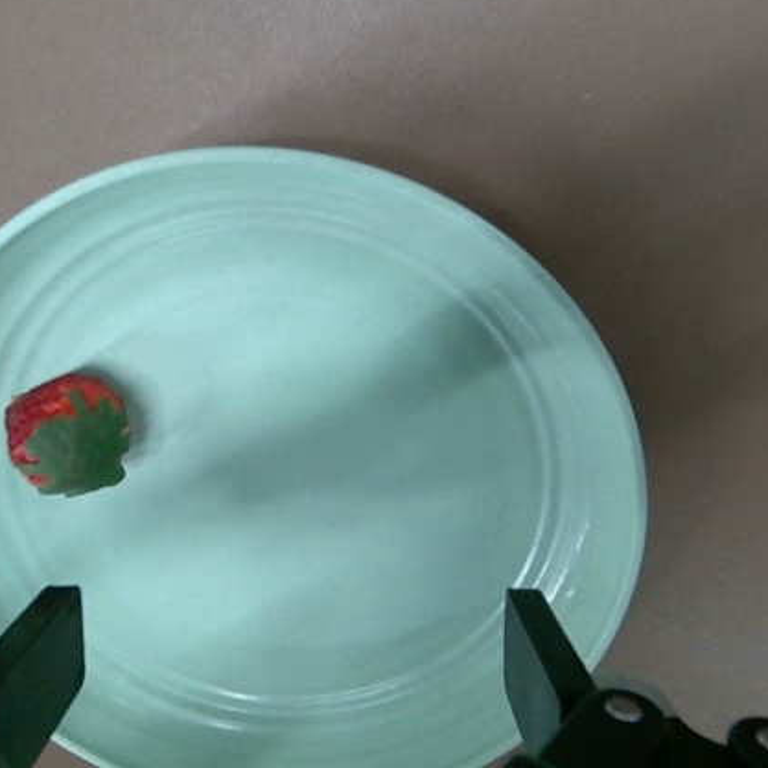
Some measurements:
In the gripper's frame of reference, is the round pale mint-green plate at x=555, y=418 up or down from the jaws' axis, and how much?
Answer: You'd move 3.8 cm up.
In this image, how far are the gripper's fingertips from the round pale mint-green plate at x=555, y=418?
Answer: Around 8.0 cm, I'd say.
